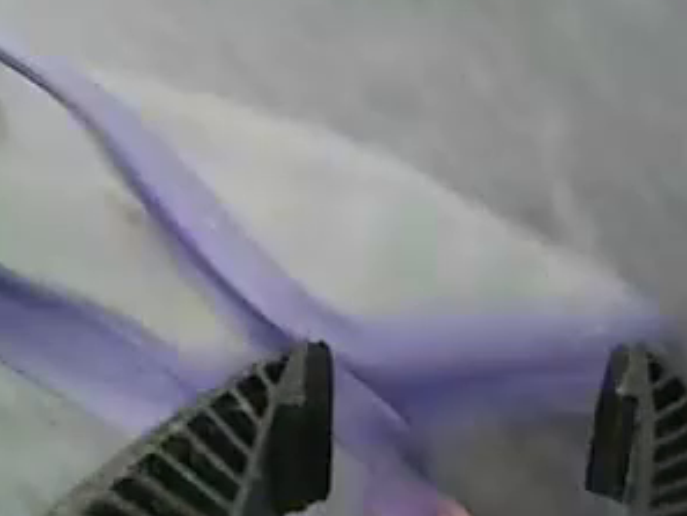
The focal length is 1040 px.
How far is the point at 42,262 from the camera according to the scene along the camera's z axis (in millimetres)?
408

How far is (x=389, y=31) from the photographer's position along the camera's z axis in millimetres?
451

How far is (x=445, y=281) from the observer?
0.35 meters

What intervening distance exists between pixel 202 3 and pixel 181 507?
0.43 m

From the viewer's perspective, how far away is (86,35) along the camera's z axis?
502mm

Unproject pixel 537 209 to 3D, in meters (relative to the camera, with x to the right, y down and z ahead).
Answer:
(0.069, -0.017, 0.365)

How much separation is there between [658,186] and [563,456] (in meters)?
0.11

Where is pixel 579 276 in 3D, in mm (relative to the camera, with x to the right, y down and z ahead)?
(78, 6, 342)

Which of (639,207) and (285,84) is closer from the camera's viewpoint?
(639,207)

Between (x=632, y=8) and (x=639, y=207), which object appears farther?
(x=632, y=8)

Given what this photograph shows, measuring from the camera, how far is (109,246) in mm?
404

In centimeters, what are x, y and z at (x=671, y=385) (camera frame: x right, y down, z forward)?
(3.7, 1.4, 11.6)

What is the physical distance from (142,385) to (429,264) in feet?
0.55

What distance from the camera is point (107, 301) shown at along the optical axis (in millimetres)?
386

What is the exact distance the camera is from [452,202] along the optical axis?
376 millimetres

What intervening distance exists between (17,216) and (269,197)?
0.10 m

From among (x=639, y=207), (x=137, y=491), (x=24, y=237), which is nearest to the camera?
(x=137, y=491)

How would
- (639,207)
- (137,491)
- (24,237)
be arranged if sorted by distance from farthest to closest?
(24,237) → (639,207) → (137,491)

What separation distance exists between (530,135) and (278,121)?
106mm

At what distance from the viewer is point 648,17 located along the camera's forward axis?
41.6 cm

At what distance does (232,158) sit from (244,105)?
0.107ft

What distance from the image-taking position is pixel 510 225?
14.30 inches

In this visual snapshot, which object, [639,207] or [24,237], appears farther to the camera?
[24,237]
